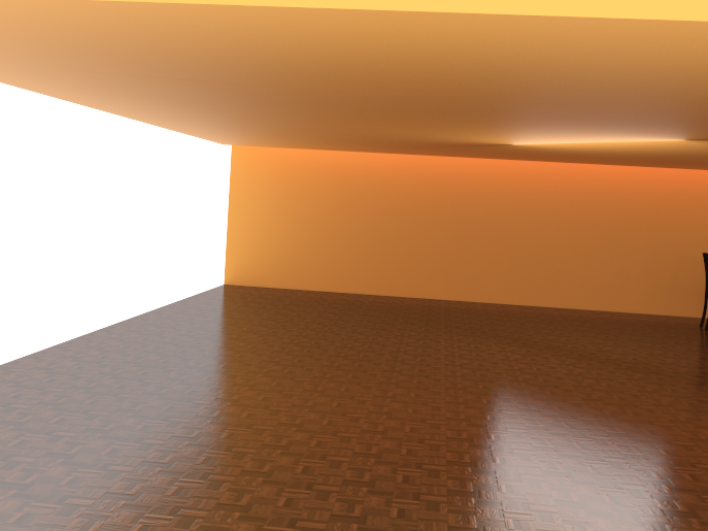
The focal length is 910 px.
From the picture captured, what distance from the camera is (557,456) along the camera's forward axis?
14.3 ft

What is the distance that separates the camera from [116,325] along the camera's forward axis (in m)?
7.52

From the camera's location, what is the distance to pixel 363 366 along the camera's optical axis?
635cm

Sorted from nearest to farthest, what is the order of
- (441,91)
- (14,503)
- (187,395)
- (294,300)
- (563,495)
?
(14,503), (563,495), (441,91), (187,395), (294,300)

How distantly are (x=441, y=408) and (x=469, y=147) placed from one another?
4.19 meters

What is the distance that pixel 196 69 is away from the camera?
4275 mm

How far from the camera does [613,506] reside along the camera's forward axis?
3.66 metres

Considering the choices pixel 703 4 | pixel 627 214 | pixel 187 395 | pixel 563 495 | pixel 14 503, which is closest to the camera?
pixel 703 4

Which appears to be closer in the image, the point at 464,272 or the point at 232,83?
the point at 232,83

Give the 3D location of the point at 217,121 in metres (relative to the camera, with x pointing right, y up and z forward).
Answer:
(-1.10, 1.16, 7.30)

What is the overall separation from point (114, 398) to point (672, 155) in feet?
18.3

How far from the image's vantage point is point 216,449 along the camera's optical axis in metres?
4.10

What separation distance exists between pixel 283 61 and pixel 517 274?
7.60 metres

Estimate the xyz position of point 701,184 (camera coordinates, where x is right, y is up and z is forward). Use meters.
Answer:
(4.07, 0.96, 10.77)

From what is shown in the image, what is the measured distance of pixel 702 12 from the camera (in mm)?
2627

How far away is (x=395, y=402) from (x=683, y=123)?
2.39 m

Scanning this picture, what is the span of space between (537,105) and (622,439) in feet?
5.95

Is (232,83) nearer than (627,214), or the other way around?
(232,83)

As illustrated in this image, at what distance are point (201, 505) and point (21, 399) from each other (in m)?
1.86

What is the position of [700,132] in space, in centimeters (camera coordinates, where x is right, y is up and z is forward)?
(226, 87, 598)

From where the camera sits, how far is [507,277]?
1106 cm

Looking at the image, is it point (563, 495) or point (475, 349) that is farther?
point (475, 349)

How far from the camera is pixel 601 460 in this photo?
433 cm
